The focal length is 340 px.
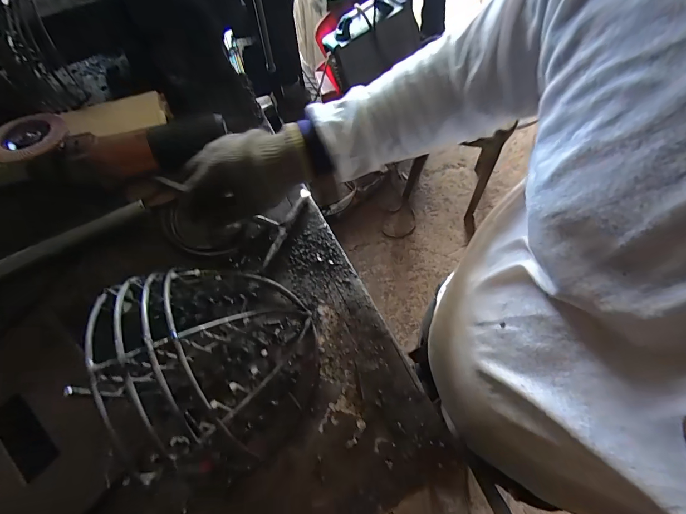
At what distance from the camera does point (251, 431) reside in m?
0.341

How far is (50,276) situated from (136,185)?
160mm

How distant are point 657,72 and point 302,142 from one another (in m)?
0.275

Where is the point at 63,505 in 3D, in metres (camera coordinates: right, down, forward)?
(-0.263, 0.234, 0.318)

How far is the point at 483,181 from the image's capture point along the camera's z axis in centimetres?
135.6

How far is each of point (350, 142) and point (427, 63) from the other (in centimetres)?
10.6

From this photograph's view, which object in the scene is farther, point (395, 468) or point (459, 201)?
point (459, 201)

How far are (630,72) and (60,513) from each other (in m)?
0.538

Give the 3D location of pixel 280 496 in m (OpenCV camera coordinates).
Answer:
(-0.059, 0.229, 0.321)

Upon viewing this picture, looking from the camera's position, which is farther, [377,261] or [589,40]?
[377,261]

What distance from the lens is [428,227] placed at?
148.5cm

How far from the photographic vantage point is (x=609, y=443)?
0.200 metres

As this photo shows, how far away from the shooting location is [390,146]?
1.221 feet

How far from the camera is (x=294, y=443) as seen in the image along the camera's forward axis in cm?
33.9

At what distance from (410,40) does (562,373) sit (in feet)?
5.392

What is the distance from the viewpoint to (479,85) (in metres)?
0.297

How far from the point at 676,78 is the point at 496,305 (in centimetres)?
17.4

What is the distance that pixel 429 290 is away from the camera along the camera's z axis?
1.350 metres

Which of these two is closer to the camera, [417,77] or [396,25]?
[417,77]

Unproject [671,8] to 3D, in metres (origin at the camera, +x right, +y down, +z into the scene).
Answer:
(0.138, -0.105, 0.142)

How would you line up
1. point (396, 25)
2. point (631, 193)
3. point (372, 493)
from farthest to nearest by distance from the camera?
point (396, 25) → point (372, 493) → point (631, 193)

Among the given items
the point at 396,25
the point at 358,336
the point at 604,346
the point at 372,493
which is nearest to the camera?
the point at 604,346

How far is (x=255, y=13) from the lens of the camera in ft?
2.065
